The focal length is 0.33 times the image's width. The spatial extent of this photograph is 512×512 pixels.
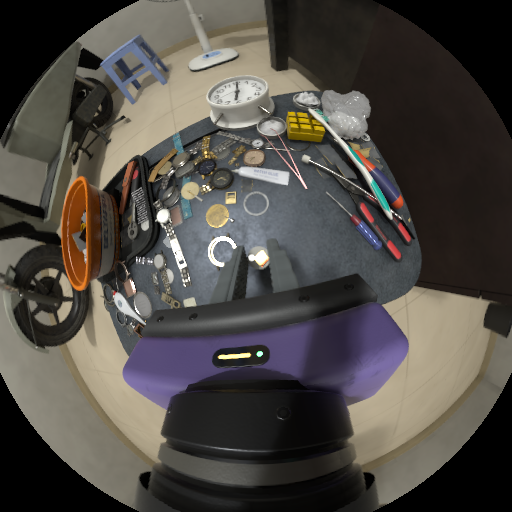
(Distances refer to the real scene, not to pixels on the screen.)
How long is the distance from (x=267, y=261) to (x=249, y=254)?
0.071 ft

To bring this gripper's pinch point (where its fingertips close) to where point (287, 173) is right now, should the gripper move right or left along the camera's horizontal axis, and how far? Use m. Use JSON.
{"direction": "right", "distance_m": 0.042}

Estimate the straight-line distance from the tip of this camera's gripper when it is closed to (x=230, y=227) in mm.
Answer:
62

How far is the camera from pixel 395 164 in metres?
0.235

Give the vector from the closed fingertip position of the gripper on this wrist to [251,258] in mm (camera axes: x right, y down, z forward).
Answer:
(-6, 7, 3)

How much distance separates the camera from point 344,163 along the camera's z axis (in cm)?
20.3

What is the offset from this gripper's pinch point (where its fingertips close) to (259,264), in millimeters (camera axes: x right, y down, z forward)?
(2, 14, 2)

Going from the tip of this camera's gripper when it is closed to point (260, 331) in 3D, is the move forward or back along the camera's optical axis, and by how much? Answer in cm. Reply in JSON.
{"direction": "back", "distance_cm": 13.0}

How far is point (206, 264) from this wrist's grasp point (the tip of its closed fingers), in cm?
8.2

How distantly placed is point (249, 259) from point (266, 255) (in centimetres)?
1.9

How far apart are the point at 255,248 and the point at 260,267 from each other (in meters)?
0.022

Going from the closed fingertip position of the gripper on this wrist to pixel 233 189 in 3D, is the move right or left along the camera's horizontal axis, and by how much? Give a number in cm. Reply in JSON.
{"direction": "left", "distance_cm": 3.3}

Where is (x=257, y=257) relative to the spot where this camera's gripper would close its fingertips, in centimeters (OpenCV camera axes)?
(0.0, 0.6, 0.2)

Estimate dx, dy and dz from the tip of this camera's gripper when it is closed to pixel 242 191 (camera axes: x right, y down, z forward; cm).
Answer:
(-2.0, -8.5, 3.6)

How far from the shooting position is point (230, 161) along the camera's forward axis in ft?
0.728

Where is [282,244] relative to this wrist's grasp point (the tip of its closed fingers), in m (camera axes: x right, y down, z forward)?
(0.032, -0.011, 0.029)

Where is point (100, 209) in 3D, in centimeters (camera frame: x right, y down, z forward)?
(-25.2, -7.5, 18.5)

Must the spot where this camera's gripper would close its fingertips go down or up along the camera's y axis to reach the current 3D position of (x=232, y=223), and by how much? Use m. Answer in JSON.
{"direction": "up", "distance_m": 0.039}

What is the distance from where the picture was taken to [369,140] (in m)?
0.197

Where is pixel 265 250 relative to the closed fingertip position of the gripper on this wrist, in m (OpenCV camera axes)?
(0.009, -0.002, 0.002)
